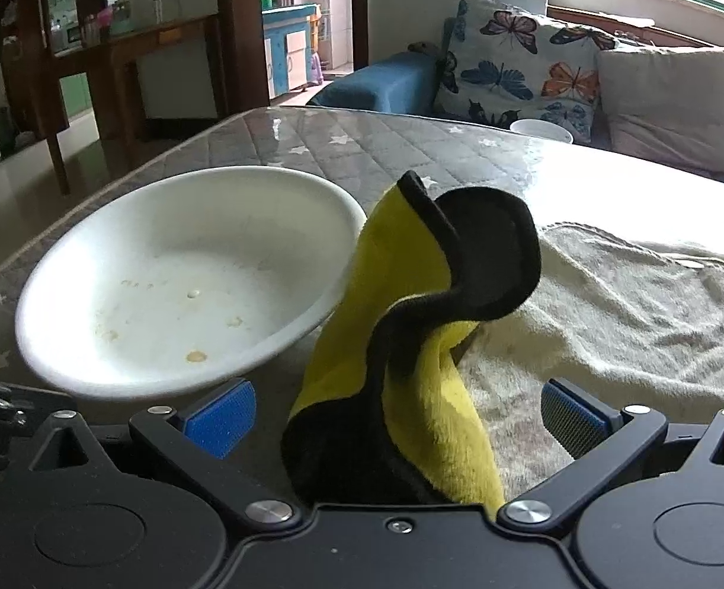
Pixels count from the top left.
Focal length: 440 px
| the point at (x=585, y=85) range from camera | 51 inches |
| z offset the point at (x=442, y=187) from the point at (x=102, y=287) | 4 inches |
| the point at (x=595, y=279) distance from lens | 10 inches |
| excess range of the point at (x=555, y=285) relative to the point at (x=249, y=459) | 3 inches |
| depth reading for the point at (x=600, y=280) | 10 inches |
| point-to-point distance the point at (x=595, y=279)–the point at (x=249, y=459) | 9 inches |
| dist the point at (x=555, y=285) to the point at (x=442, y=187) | 6 inches |
